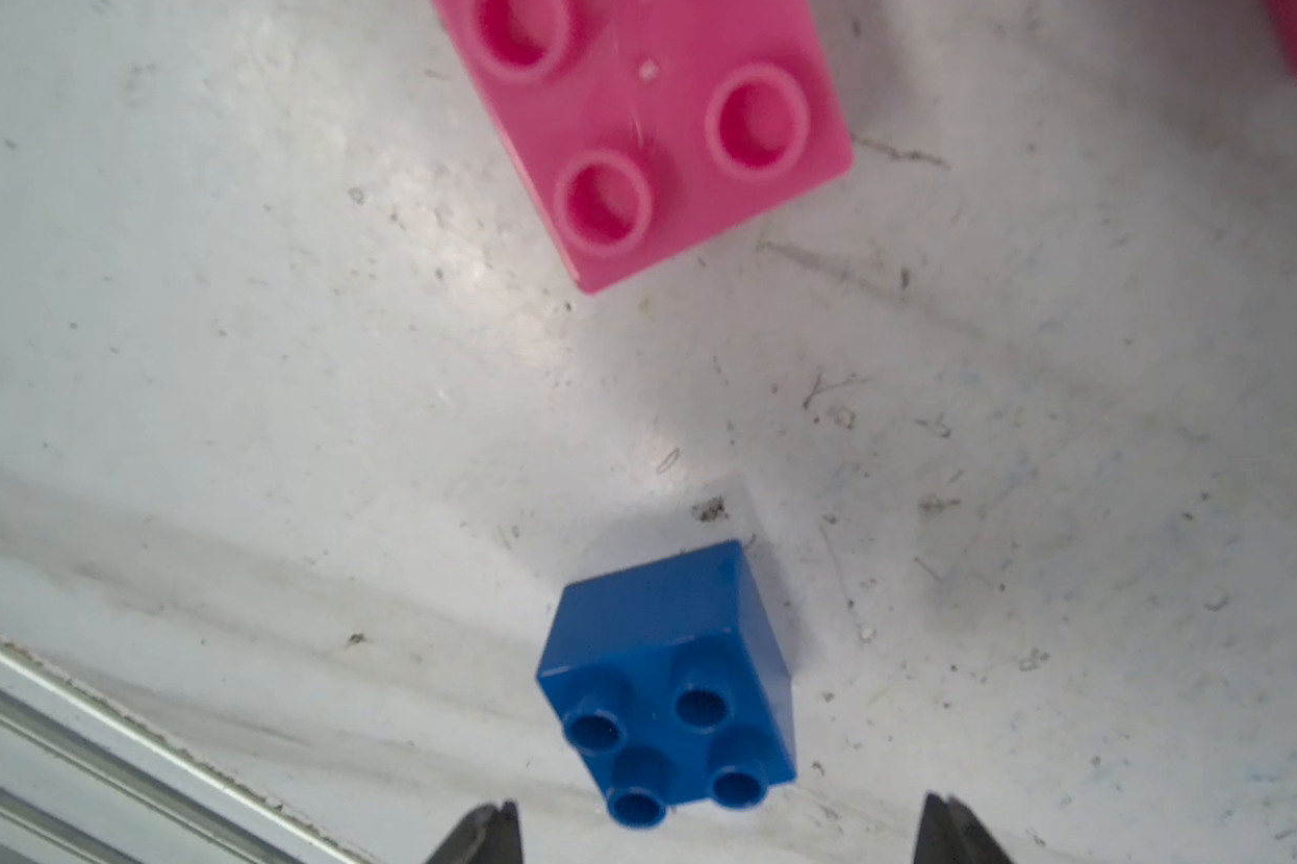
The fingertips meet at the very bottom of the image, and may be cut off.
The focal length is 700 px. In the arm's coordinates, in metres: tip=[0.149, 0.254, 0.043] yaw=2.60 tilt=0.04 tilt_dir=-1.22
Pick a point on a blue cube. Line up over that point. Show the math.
Blue cube: pixel (672, 678)
Where the gripper would land: (720, 789)
Error right in the picture ≈ -0.006 m
Error up in the picture ≈ 0.020 m
Picture right, in the arm's axes = (cos(yaw), sin(yaw)) = (cos(2.60), sin(2.60)) = (-0.857, 0.516)
Picture up, in the arm's axes = (-sin(yaw), cos(yaw)) = (-0.516, -0.857)
Move = error right × picture right + error up × picture up = -0.006 × (-0.857, 0.516) + 0.020 × (-0.516, -0.857) = (-0.005, -0.020) m
New position = tip + move = (0.149, 0.254) + (-0.005, -0.020) = (0.144, 0.234) m
Length of the move = √((-0.005)² + (-0.020)²) = 0.021 m
Lined up to begin with (within 0.02 m)? 0.021 ≥ 0.02, so no
